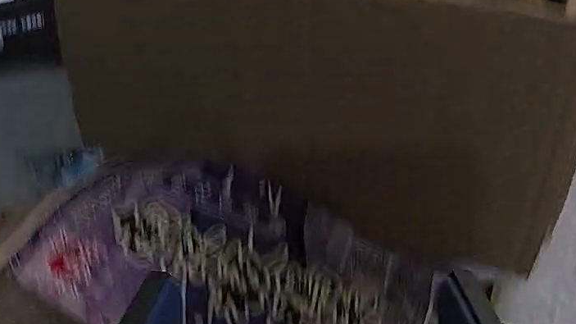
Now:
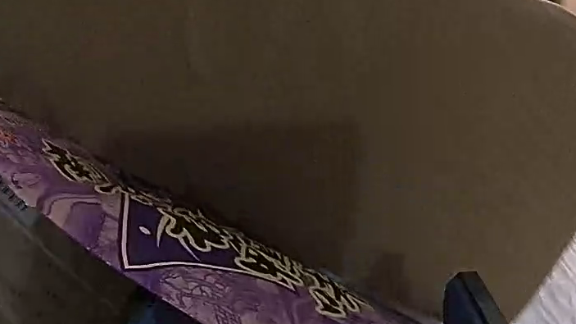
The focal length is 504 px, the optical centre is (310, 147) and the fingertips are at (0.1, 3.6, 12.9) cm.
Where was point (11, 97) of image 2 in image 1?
[125, 152]
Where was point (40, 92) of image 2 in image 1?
[146, 145]
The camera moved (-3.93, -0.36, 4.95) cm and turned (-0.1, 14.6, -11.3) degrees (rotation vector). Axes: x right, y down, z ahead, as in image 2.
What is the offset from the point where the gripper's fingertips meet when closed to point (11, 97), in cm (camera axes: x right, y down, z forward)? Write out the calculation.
In image 1: (125, 152)
Lens distortion: too large to triangulate
Estimated depth ≈ 18.0 cm
Right of the camera ≈ -12.3 cm
Down from the camera ≈ -2.1 cm
From the fingertips = (right, down, depth) - fingertips = (-12.3, -2.1, 18.0) - (0.1, 3.6, 12.9) = (-12.4, -5.7, 5.1) cm
Is that point where the fingertips would close? no
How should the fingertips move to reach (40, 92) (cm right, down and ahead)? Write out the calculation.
In image 1: (146, 145)
Lens distortion: too large to triangulate
Estimated depth ≈ 17.4 cm
Right of the camera ≈ -10.4 cm
Down from the camera ≈ -2.1 cm
From the fingertips = (right, down, depth) - fingertips = (-10.4, -2.1, 17.4) - (0.1, 3.6, 12.9) = (-10.5, -5.7, 4.5) cm
Is that point where the fingertips would close? no
